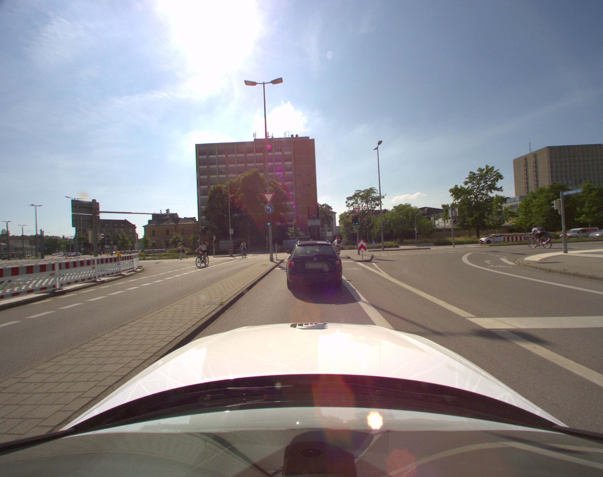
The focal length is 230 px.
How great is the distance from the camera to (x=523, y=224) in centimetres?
4683

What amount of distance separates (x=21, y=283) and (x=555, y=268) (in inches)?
991

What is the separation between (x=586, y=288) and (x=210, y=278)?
39.7 feet

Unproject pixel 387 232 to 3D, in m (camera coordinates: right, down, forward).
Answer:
(18.71, -1.12, 51.41)

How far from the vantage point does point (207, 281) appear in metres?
8.97

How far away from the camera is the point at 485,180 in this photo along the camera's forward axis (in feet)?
150

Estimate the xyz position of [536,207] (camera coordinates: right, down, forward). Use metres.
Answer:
(51.73, -6.48, 50.56)

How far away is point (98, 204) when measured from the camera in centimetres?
2113

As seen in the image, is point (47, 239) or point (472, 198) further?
point (47, 239)

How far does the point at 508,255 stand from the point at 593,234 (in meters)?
25.9

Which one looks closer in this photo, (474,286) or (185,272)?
(474,286)

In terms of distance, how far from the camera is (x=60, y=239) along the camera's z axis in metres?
57.5

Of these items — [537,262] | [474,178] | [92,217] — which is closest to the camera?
[537,262]

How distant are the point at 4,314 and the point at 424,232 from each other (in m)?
51.2

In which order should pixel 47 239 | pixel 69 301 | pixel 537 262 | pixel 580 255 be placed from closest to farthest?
pixel 69 301 < pixel 537 262 < pixel 580 255 < pixel 47 239

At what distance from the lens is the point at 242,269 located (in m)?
12.0

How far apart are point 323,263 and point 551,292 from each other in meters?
5.93

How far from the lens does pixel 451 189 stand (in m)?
48.8

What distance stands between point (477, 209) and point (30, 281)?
58.1 meters

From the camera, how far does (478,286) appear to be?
267 inches

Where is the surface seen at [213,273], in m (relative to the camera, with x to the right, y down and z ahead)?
(-4.60, 1.78, 11.21)

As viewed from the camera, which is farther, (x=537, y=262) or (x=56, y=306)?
(x=537, y=262)

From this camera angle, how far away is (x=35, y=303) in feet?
23.1
